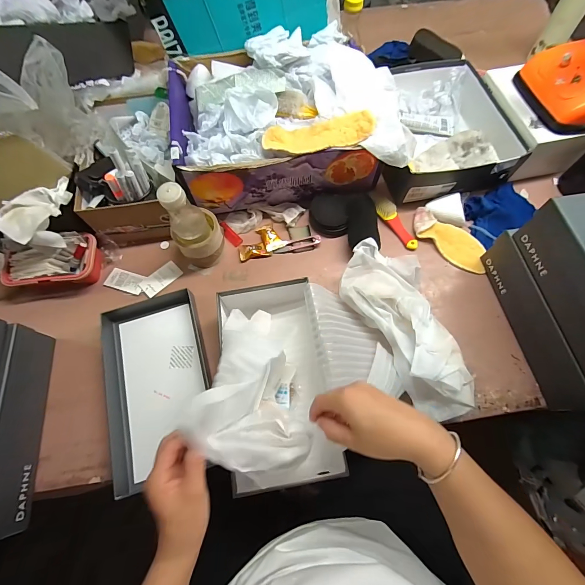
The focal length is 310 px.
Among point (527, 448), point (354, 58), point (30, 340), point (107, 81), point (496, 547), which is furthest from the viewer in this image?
point (527, 448)

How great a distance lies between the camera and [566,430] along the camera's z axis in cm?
86.4

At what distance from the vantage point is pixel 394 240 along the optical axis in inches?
25.46

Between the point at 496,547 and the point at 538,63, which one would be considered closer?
the point at 496,547

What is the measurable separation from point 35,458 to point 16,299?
0.307 meters

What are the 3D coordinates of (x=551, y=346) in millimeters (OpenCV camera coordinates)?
(410, 85, 496)

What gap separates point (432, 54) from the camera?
739mm

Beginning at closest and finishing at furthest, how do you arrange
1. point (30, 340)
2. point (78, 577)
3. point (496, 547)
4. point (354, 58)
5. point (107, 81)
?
point (496, 547) → point (30, 340) → point (354, 58) → point (107, 81) → point (78, 577)

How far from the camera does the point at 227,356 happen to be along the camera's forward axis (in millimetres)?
428

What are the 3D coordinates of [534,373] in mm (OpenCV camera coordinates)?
(420, 141, 545)

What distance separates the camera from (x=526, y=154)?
1.990ft

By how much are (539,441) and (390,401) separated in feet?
2.969

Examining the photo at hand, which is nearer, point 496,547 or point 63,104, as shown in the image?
point 496,547

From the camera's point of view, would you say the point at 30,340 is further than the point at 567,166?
No

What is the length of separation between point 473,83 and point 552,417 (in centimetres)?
89.7

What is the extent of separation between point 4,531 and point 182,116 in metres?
0.735

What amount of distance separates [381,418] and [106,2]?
0.880m

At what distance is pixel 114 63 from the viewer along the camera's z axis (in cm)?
66.8

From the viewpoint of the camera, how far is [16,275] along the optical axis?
58.5cm

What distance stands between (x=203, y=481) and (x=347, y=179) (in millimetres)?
583

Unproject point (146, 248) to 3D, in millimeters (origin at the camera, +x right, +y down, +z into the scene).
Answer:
(-305, -92, 657)

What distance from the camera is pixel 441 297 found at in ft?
2.002

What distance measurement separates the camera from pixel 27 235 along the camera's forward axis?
52.6cm
